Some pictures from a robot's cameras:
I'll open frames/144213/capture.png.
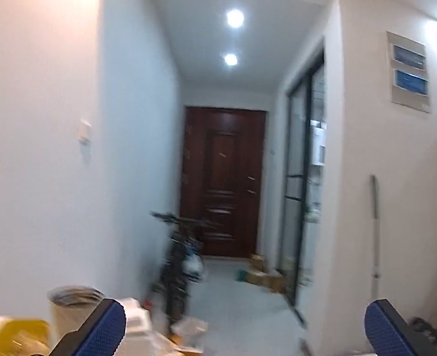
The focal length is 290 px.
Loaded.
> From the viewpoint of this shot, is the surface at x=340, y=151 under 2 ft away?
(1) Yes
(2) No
2
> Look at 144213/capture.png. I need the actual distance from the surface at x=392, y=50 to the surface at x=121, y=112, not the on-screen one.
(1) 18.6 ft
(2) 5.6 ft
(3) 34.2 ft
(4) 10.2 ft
2
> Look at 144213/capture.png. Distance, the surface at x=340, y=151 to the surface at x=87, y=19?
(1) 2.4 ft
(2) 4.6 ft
2
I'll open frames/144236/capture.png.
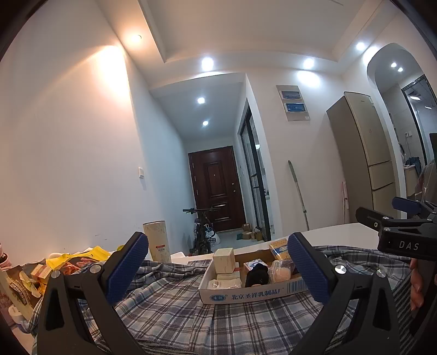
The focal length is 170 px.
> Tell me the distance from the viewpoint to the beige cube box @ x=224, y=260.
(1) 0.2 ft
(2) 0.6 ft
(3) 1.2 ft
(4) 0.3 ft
3
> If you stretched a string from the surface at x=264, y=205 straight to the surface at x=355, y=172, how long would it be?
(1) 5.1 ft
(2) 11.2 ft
1
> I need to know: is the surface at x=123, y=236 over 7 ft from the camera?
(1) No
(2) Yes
1
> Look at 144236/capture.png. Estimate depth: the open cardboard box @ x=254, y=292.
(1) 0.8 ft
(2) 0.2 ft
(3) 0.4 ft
1
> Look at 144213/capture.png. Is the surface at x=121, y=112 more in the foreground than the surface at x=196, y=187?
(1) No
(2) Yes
2
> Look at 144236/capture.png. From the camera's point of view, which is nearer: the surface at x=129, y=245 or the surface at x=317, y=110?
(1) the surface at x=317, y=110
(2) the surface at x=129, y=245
2
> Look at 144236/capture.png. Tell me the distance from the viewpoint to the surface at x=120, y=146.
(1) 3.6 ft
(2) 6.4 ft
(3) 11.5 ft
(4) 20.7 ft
1
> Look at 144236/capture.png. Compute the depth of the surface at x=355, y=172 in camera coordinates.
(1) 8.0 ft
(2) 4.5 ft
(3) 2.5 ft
2
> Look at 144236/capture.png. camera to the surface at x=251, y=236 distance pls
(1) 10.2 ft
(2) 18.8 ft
1
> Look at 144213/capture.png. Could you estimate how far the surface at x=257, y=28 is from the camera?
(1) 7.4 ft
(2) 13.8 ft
1
